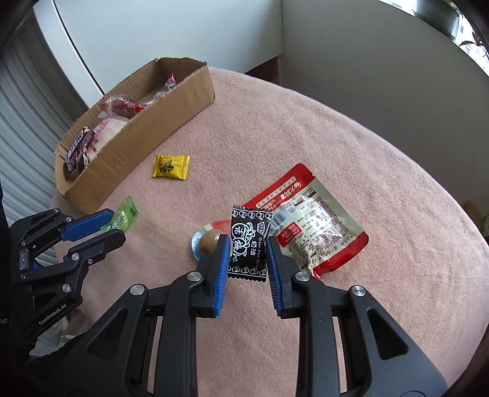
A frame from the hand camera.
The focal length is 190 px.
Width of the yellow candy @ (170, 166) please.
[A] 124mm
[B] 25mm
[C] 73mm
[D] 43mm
[B]
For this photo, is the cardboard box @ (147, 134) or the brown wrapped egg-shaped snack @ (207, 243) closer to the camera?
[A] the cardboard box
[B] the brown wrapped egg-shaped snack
[B]
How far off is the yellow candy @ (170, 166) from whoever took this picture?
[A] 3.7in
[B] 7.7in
[B]
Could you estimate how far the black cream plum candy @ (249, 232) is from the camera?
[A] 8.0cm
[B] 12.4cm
[B]
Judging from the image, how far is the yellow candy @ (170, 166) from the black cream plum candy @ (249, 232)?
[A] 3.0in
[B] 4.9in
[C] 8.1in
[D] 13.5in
[B]
